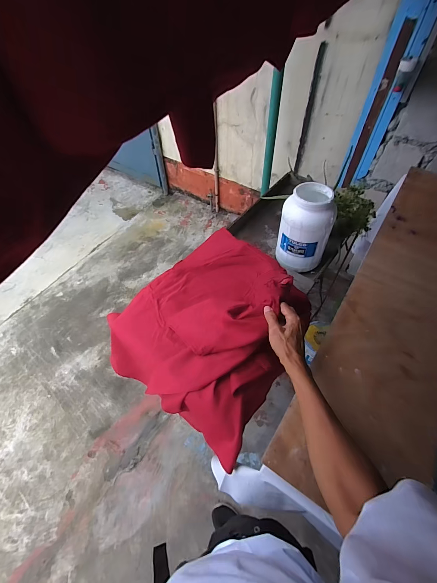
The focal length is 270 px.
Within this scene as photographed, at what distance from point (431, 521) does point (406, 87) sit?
139.0 cm

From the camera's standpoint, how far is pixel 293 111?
146.2 centimetres

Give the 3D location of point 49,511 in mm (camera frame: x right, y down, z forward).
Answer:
(-768, 999, 1217)

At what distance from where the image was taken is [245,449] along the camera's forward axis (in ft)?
4.59

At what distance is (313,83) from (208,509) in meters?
2.05

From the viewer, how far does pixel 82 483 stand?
4.149ft

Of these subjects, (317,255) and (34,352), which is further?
(34,352)

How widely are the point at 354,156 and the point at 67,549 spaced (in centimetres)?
222.9

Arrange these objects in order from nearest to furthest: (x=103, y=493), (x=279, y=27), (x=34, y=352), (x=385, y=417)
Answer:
(x=279, y=27), (x=385, y=417), (x=103, y=493), (x=34, y=352)

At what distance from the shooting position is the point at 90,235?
232.7 centimetres

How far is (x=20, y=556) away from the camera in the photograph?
1132 millimetres

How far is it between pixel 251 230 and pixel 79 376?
1315 mm

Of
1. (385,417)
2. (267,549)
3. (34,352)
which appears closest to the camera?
(267,549)

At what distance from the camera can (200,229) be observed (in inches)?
88.89

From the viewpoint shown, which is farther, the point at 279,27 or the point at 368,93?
the point at 368,93

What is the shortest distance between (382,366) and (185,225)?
1.96 m

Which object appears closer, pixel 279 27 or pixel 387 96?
pixel 279 27

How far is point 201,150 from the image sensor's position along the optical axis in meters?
0.22

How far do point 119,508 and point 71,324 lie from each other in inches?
43.29

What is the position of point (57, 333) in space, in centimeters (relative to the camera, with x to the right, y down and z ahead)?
(-105.2, 27.7, 174.3)

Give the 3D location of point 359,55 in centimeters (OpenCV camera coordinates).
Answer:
(59.9, -100.3, 114.0)

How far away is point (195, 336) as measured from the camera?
2.236 feet

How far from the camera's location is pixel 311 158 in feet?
5.09
